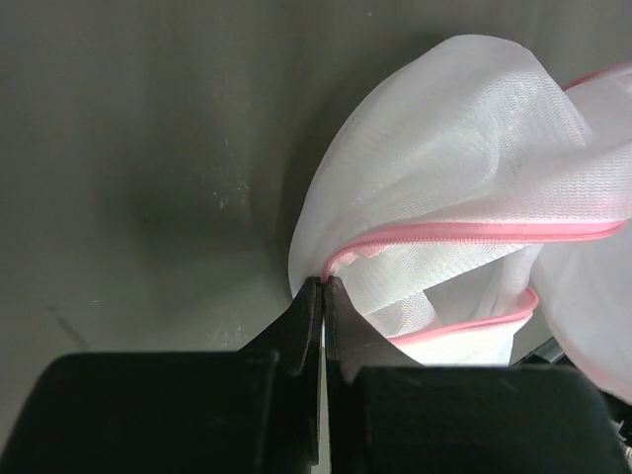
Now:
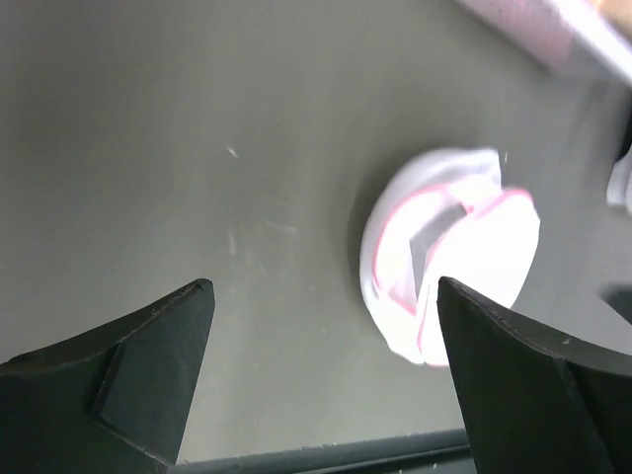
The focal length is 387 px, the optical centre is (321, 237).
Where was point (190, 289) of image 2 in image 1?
on the gripper
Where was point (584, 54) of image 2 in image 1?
out of view
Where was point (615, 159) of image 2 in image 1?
out of view
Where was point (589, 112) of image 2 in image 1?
out of view
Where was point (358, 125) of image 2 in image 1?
out of view
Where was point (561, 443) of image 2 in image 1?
on the gripper
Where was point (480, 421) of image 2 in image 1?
on the gripper
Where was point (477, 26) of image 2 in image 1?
out of view
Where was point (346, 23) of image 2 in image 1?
out of view
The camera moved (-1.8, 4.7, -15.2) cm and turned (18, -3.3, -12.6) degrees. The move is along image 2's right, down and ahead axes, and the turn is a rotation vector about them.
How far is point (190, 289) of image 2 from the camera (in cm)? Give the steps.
Same point in image 1: it moves with the camera, so can't triangulate
Estimated depth ≈ 12.9 cm
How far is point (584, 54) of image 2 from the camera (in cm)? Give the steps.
Same point in image 1: out of view, so can't triangulate
Estimated depth ≈ 30.7 cm
